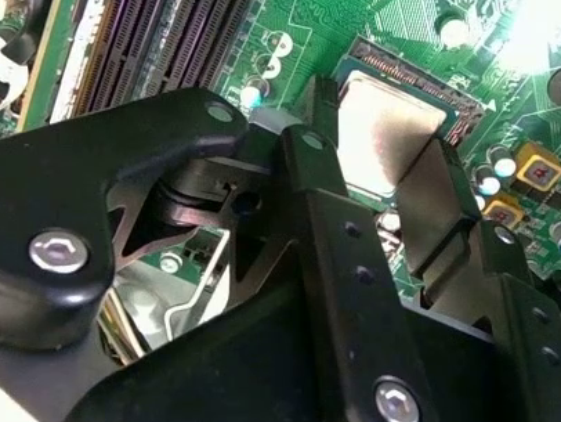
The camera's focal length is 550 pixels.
Prompt: What's the distance from my viewpoint to the point at (x=408, y=86)? Tell me briefly.
Response: Somewhere near 0.148 m.

Prompt: Depth reading at the point at (x=165, y=266)? Tell me briefly.
Response: It's about 0.200 m away.

Prompt: What is the distance between the camera and the point at (x=485, y=255)? Tell me briefly.
Response: 0.111 m.

